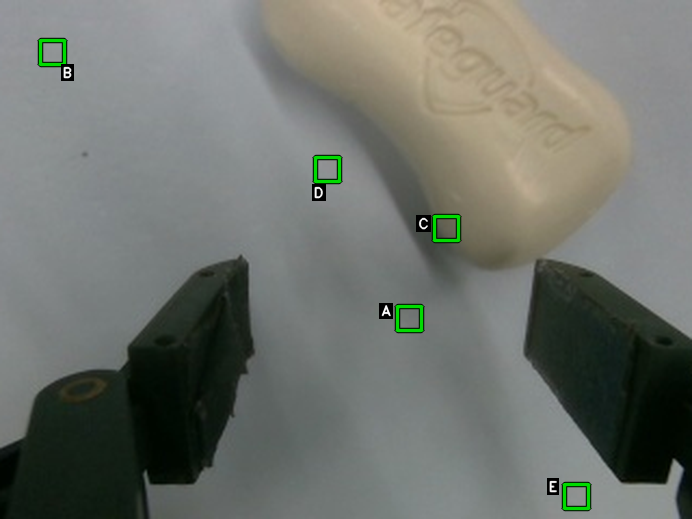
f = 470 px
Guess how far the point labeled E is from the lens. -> ~16.3 cm
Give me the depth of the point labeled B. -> ~12.2 cm
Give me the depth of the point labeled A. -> ~14.5 cm
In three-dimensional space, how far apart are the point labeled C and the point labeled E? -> ~11.5 cm
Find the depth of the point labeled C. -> ~11.8 cm
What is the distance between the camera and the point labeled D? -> ~13.3 cm
